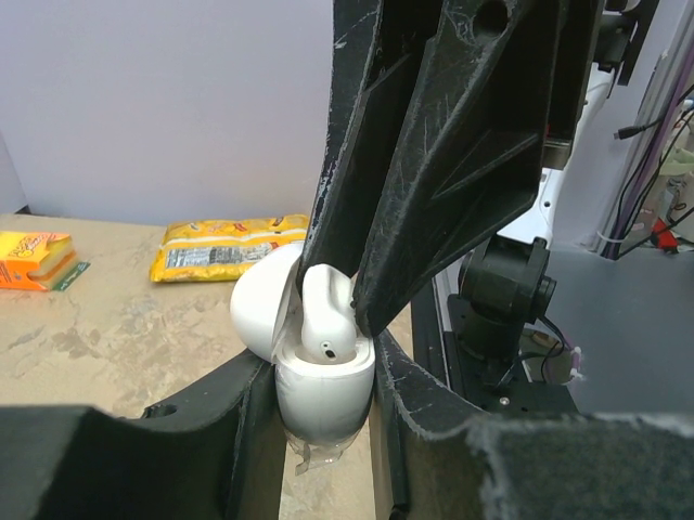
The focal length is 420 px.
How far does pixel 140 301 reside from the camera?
21.29 inches

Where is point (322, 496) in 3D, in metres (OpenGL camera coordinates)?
(-0.026, -0.192, -0.344)

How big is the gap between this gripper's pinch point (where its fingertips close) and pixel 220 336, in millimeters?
383

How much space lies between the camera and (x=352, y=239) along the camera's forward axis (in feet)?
0.405

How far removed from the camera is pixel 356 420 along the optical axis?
0.098m

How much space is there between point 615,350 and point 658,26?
0.431m

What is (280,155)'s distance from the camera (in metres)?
0.688

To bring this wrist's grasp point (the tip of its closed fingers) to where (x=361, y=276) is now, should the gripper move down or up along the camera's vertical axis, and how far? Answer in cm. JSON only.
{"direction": "up", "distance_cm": 2.1}

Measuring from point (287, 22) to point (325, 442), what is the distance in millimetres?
623

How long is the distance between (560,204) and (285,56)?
0.489 meters

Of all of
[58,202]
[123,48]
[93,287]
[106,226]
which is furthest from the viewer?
[58,202]

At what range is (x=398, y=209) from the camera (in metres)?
0.104

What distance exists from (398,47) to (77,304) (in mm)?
562

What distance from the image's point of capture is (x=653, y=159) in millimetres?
609

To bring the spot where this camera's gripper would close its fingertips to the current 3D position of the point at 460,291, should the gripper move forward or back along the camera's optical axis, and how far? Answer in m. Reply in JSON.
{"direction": "forward", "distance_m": 0.285}

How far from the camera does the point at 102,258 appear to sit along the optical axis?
624 mm

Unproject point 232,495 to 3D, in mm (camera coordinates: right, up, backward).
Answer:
(-18, -35, -63)

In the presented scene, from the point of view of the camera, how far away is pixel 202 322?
1.689 feet

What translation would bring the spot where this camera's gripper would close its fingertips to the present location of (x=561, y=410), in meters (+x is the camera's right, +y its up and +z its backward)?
(0.216, -0.123, -0.272)

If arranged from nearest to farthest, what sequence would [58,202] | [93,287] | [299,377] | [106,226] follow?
[299,377]
[93,287]
[106,226]
[58,202]

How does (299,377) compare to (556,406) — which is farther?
(556,406)

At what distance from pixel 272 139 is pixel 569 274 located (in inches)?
20.03

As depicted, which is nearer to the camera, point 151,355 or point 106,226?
point 151,355

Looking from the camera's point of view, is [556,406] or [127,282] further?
[127,282]

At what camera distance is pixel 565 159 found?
142mm

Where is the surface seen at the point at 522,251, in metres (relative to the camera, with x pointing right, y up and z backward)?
(0.160, 0.011, -0.401)

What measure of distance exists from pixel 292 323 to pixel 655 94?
0.688 m
